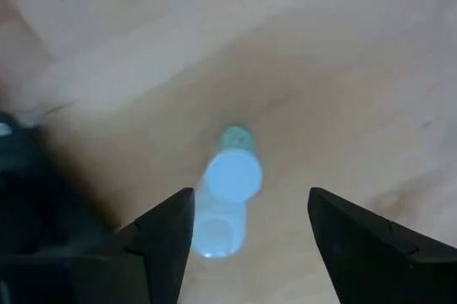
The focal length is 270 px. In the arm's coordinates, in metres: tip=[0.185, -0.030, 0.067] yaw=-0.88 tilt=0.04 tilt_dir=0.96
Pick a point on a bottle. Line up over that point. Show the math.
Bottle: at (231, 181)
Going straight down, the gripper lands at: (247, 182)
Offset right in the image ≈ -0.008 m
Offset up in the image ≈ 0.000 m
Image right, in the arm's axes = (cos(yaw), sin(yaw)) = (cos(-0.88), sin(-0.88)) = (0.637, -0.771)
Image up, in the arm's axes = (-sin(yaw), cos(yaw)) = (0.771, 0.637)
Move = offset right × image right + offset up × image up = -0.008 × (0.637, -0.771) + 0.000 × (0.771, 0.637) = (-0.005, 0.006) m
Target = tip + move = (0.185, -0.030) + (-0.005, 0.006) = (0.180, -0.024) m
Length of the move = √((-0.005)² + 0.006²) = 0.008 m
Already lined up (within 0.02 m)? 0.008 < 0.02, so yes
